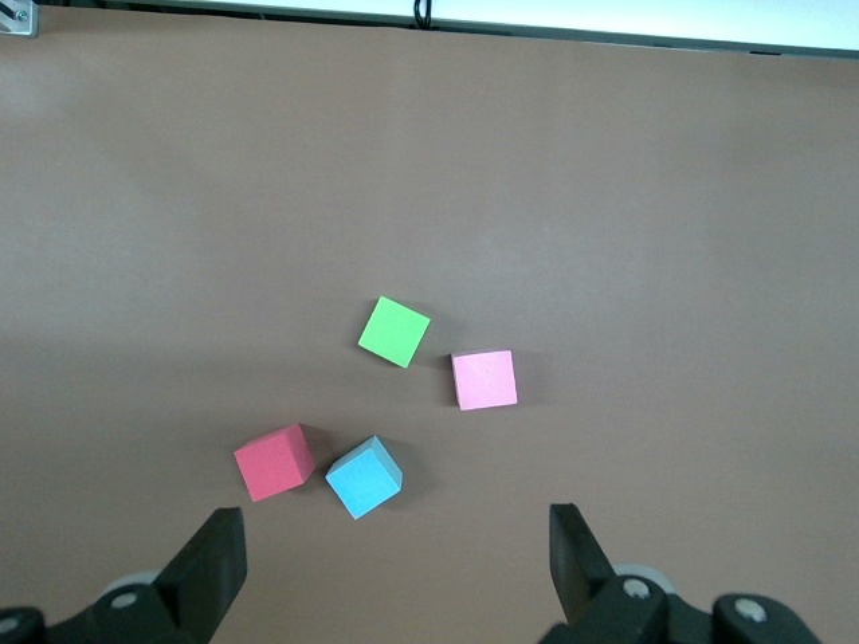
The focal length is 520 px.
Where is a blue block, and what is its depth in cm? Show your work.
Pixel: (365, 476)
Edges: (339, 495), (392, 459)
Size in pixels = √((392 − 339)² + (495 − 459)²) = 64 px
Real size ≈ 7.0 cm
Depth = focal length × real size / size in pixels = 520 × 7.0 / 64 = 56.9 cm
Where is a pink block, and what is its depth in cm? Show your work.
Pixel: (275, 462)
Edges: (243, 475), (308, 449)
Size in pixels = √((308 − 243)² + (475 − 449)²) = 70 px
Real size ≈ 7.5 cm
Depth = focal length × real size / size in pixels = 520 × 7.5 / 70 = 55.7 cm
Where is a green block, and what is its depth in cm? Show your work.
Pixel: (395, 329)
Edges: (369, 320), (418, 343)
Size in pixels = √((418 − 369)² + (343 − 320)²) = 54 px
Real size ≈ 5.8 cm
Depth = focal length × real size / size in pixels = 520 × 5.8 / 54 = 55.9 cm
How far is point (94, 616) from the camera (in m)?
0.098
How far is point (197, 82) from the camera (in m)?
0.619
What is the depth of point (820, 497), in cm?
62.0
